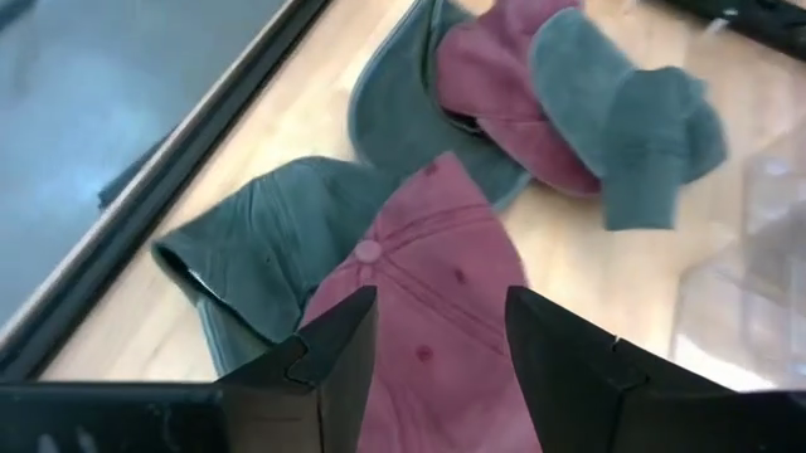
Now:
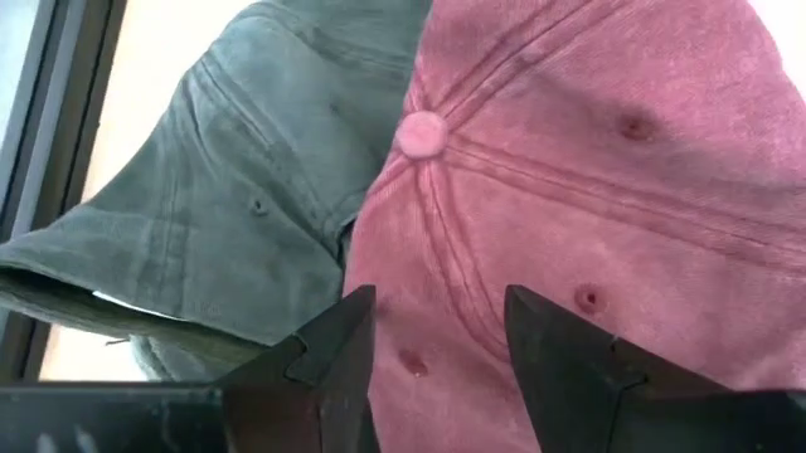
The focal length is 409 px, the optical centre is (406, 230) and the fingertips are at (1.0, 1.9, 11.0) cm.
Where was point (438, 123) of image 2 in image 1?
[378, 249]
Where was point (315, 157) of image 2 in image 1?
[308, 246]
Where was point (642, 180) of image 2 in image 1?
[464, 304]
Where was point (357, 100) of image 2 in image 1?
[342, 221]
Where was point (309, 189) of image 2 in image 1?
[299, 261]
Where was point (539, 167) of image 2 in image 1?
[421, 285]
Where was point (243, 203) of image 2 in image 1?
[260, 256]
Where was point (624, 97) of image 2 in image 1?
[460, 262]
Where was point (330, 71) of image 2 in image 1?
[333, 203]
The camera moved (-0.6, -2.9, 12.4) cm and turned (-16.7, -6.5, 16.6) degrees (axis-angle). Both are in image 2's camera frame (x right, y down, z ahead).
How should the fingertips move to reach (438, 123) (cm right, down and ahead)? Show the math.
Match in image 1: (378, 249)
Lens distortion: small
Without the rotation = (378, 249) rotated by (16.7, 6.5, -16.6) degrees = (413, 130)
Parallax in x = 413 - 438 = -25 px
Pixels from centre = 413 - 406 = 7 px
Depth = (focal length · move right - pixels from centre · move ahead) / parallax = (409 · (-0.6) - 7 · 12.4) / (-25) = (-245.4 - 86.8) / (-25) = -332.2 / (-25) = 13.3 cm
Right of the camera = (x - centre x) · depth / focal length = (438 - 406) · 13.3 / 409 = 1.0 cm
Down from the camera = (y - centre y) · depth / focal length = (123 - 230) · 13.3 / 409 = -3.5 cm
Offset = (right, down, depth) - fingertips = (1.0, -3.5, 13.3) - (1.0, 1.9, 11.0) = (0.0, -5.4, 2.3) cm
Would the fingertips close on that exact spot? no
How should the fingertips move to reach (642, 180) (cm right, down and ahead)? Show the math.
Match in image 1: (464, 304)
Lens distortion: small
Without the rotation = (464, 304) rotated by (16.7, 6.5, -16.6) degrees = (514, 159)
Parallax in x = 514 - 642 = -128 px
Pixels from centre = 514 - 406 = 108 px
Depth = (focal length · move right - pixels from centre · move ahead) / parallax = (409 · (-0.6) - 108 · 12.4) / (-128) = (-245.4 - 1339.2) / (-128) = -1584.6 / (-128) = 12.4 cm
Right of the camera = (x - centre x) · depth / focal length = (642 - 406) · 12.4 / 409 = 7.2 cm
Down from the camera = (y - centre y) · depth / focal length = (180 - 230) · 12.4 / 409 = -1.5 cm
Offset = (right, down, depth) - fingertips = (7.2, -1.5, 12.4) - (1.0, 1.9, 11.0) = (6.2, -3.4, 1.4) cm
Would the fingertips close on that exact spot? no
